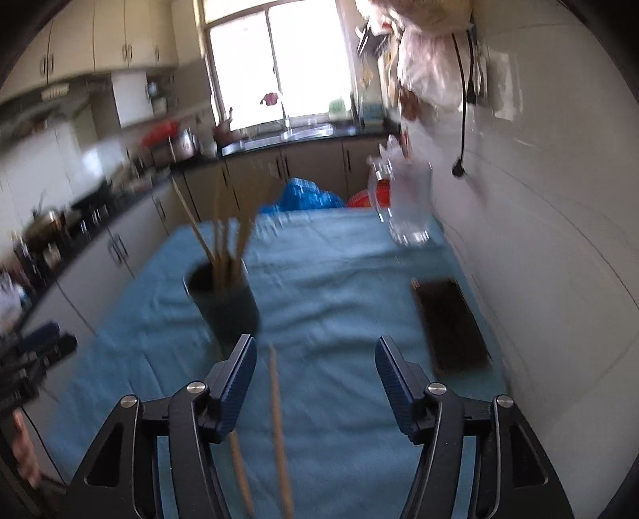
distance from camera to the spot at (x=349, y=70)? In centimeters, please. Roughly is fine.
Roughly 136 centimeters.
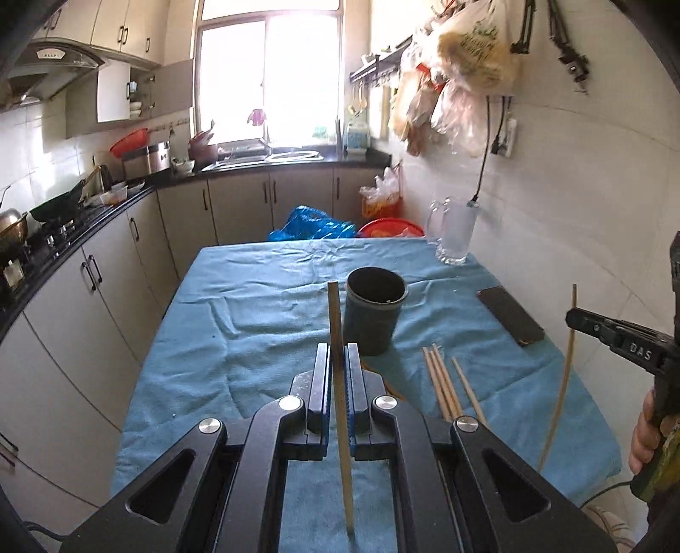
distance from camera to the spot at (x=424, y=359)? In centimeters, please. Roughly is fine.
Roughly 36 centimeters.
